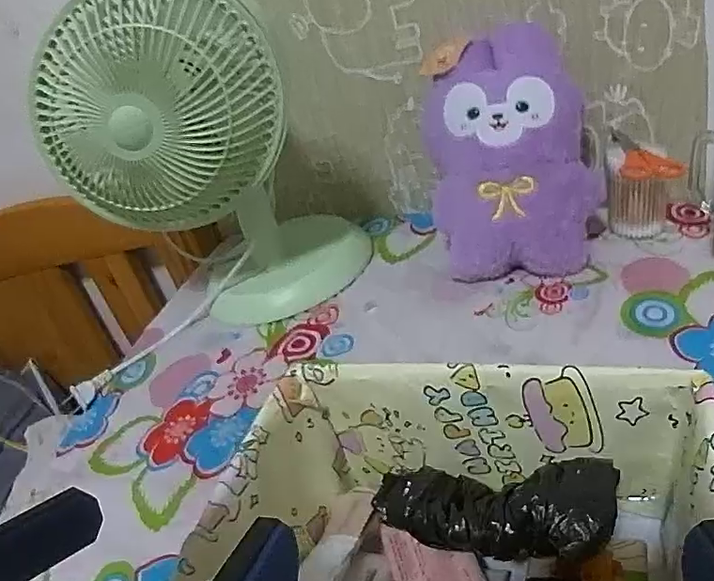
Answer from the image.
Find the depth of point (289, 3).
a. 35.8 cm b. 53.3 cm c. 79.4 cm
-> b
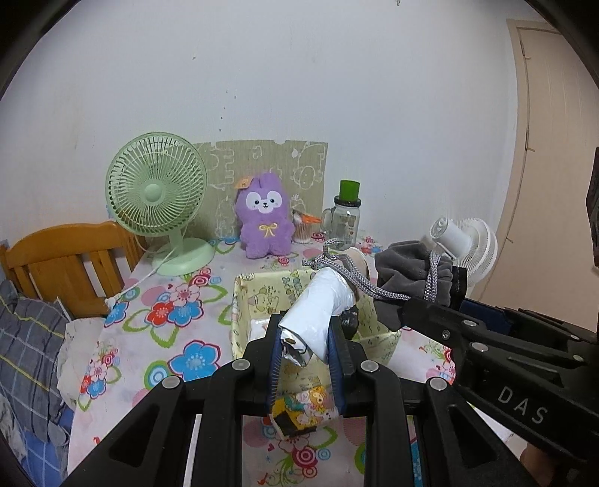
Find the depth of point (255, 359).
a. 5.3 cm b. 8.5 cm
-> b
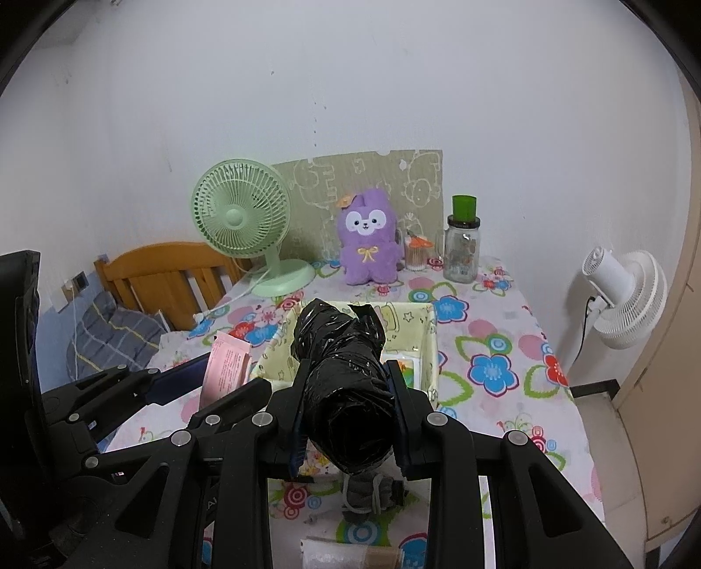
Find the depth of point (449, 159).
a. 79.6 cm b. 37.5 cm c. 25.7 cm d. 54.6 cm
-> d
